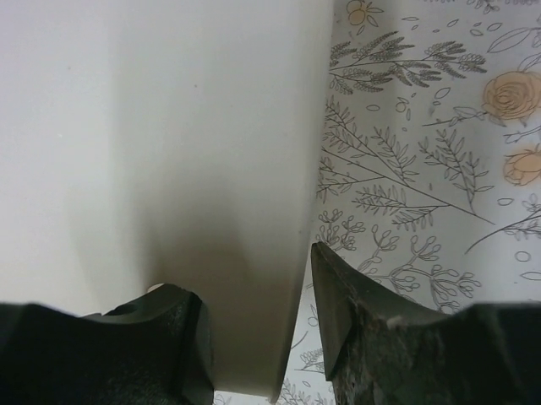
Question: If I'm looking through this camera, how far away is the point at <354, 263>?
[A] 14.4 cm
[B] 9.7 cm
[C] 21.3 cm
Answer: [C] 21.3 cm

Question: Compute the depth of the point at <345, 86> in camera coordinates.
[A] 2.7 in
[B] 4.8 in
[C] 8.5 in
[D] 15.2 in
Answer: [C] 8.5 in

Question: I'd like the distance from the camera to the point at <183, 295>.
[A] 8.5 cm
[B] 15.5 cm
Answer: [A] 8.5 cm

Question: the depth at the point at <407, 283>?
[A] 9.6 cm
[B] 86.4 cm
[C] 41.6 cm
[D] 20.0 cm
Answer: [D] 20.0 cm

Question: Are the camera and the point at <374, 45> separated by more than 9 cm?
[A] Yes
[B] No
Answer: [A] Yes

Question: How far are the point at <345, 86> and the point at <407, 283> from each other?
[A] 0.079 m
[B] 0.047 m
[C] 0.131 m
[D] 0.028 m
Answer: [C] 0.131 m

